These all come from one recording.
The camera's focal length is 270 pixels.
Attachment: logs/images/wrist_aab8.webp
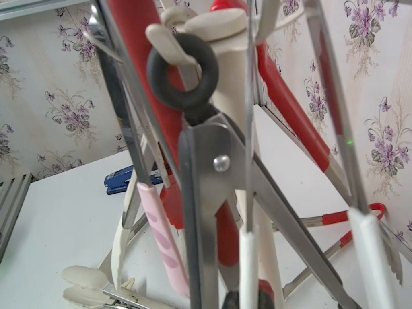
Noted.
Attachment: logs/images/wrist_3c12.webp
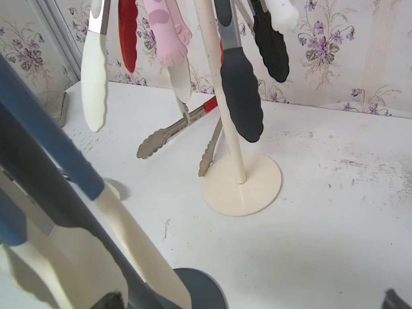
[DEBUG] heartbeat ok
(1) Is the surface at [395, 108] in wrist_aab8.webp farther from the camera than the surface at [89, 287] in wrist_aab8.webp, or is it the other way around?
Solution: surface at [89, 287] in wrist_aab8.webp
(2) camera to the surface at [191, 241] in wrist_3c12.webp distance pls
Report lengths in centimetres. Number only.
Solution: 41.0
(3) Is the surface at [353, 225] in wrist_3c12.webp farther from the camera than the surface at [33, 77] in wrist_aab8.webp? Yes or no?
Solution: No.
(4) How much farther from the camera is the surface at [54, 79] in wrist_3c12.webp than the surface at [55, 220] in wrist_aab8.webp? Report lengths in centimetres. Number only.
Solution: 22.7
